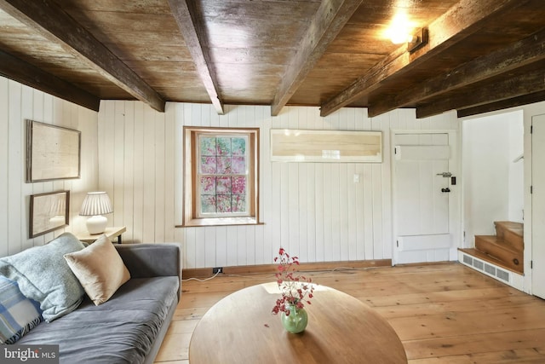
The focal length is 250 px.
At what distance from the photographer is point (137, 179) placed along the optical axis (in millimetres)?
3121

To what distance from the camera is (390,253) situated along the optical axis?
356 centimetres

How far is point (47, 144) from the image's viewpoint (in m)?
2.22

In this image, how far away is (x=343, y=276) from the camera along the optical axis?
3.23m

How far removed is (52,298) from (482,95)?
402cm

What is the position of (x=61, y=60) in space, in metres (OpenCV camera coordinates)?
(-1.68, -0.96, 2.03)

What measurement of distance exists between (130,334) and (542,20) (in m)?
2.91

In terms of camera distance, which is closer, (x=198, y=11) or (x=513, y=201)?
(x=198, y=11)

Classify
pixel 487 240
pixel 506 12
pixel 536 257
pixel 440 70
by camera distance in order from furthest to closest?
pixel 487 240 → pixel 536 257 → pixel 440 70 → pixel 506 12

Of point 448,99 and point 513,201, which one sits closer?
point 448,99

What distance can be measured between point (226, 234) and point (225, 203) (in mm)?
477

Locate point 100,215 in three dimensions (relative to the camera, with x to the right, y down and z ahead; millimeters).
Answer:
(-1753, 338, 2590)

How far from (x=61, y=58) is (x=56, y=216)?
54.2 inches

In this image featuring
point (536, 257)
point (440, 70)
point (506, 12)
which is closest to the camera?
point (506, 12)

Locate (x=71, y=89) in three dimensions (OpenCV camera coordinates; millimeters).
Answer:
(-2002, -918, 2543)

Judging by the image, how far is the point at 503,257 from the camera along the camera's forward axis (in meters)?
3.13

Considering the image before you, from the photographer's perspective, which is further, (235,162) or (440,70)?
(235,162)

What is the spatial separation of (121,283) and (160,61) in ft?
5.81

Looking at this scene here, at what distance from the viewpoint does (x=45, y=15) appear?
50.9 inches

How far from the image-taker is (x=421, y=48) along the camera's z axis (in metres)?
1.58

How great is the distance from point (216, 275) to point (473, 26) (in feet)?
10.7

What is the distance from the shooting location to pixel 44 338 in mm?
1364

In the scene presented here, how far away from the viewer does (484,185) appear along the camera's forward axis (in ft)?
12.0
